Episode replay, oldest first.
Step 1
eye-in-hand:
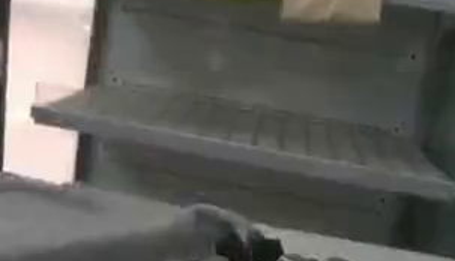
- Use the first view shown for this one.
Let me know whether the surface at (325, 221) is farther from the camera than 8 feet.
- No
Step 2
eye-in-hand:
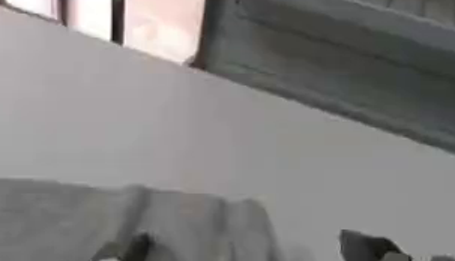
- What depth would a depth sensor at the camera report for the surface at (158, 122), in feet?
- 1.0 feet
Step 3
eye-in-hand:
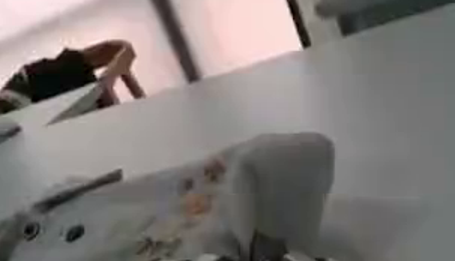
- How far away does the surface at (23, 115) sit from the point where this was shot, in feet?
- 3.4 feet
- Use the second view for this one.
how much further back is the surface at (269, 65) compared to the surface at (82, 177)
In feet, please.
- 3.4 feet
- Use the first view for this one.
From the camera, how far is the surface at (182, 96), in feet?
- 4.4 feet
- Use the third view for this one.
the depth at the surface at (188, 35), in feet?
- 6.4 feet
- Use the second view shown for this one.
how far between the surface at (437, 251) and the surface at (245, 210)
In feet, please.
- 0.3 feet
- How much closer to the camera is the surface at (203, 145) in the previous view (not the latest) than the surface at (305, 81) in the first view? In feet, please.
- 3.4 feet
